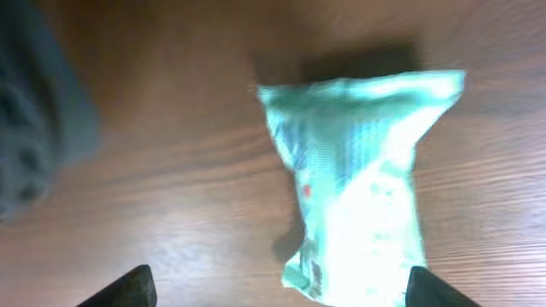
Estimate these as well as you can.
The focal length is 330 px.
the pale-green packet located at 360,213 depth:
137 mm.
less depth (pixel 143,60 vs pixel 534,181):
Pixel 534,181.
measured distance pixel 360,77 to the pale-green packet located at 360,213:
63 mm.
pixel 235,212 z distance from camera:
209 mm.
pixel 279,132 depth:
148 mm.
pixel 306,289 distance to camera:
175 mm.
